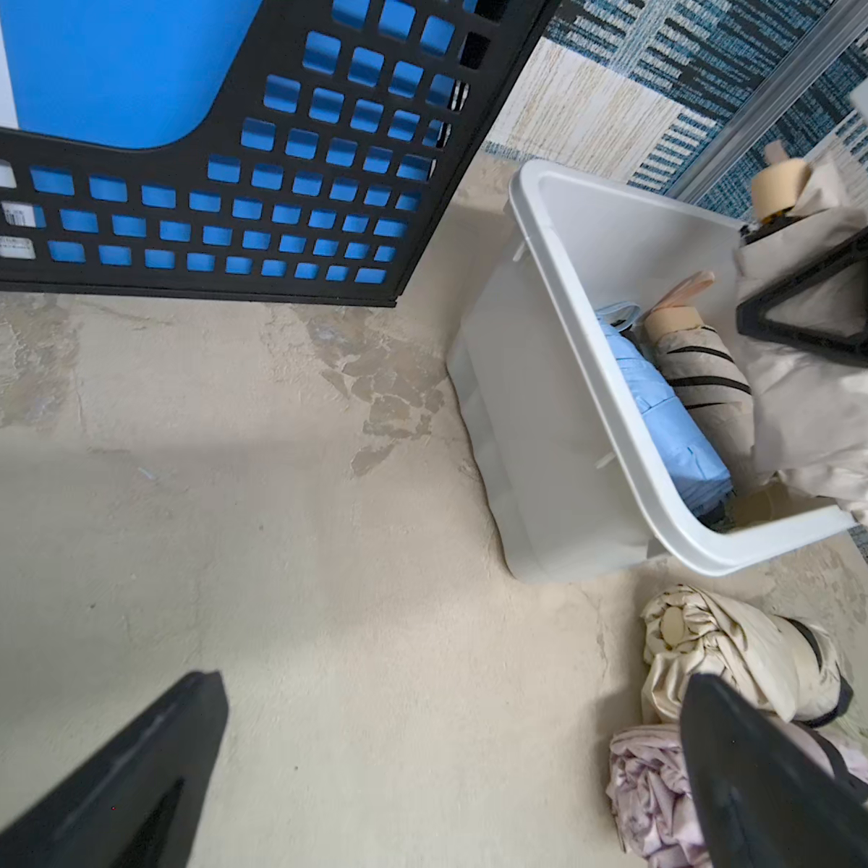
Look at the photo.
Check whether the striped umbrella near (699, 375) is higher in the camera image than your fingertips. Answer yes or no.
Yes.

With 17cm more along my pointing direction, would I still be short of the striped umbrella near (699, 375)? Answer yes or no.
yes

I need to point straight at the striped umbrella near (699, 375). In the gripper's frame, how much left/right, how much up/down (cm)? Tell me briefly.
It's 19cm right and 6cm down in the gripper's frame.

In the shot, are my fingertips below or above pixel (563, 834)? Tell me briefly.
In the shot, the fingertips are above pixel (563, 834).

